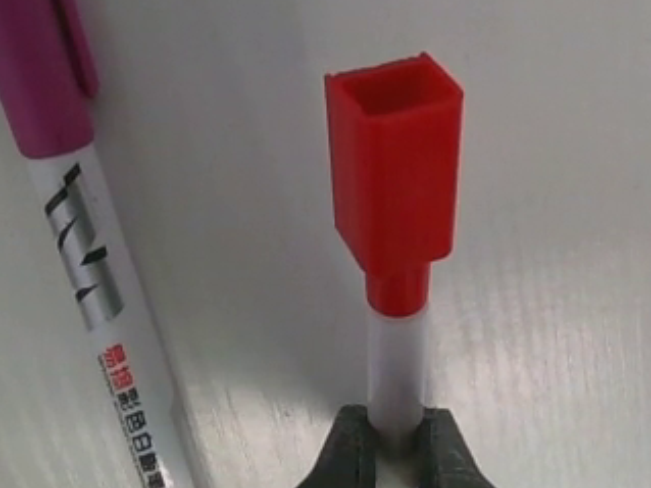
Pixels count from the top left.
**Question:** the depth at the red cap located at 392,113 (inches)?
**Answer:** 3.7

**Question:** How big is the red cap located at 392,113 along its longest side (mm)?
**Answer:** 33

